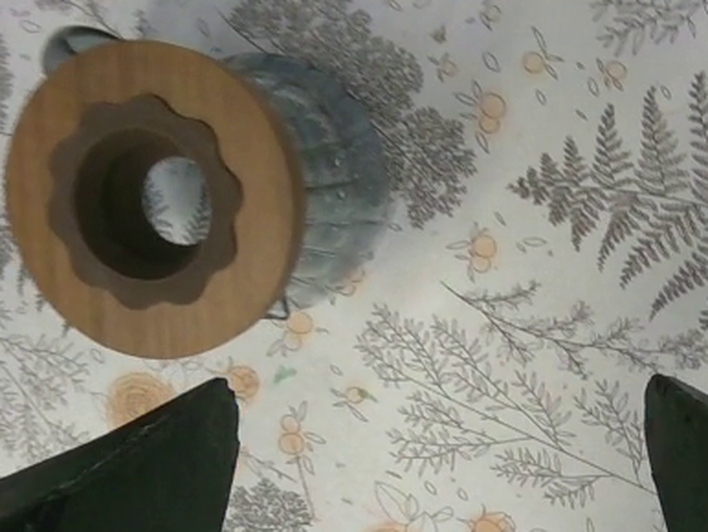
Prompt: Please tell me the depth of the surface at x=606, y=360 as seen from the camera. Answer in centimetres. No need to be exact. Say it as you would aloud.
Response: thirty centimetres

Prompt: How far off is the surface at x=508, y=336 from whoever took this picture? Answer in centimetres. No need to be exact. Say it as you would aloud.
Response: thirty-one centimetres

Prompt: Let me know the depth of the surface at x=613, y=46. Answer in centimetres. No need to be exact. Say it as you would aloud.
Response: twenty-nine centimetres

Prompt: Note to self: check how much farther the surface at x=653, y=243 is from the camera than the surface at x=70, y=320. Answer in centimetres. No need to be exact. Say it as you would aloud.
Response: four centimetres

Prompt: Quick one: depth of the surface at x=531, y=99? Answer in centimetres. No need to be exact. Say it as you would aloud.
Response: thirty centimetres

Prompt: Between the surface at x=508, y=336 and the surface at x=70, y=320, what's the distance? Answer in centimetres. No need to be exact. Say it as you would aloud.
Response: eighteen centimetres

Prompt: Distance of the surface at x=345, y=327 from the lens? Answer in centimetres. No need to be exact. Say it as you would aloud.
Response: thirty-four centimetres

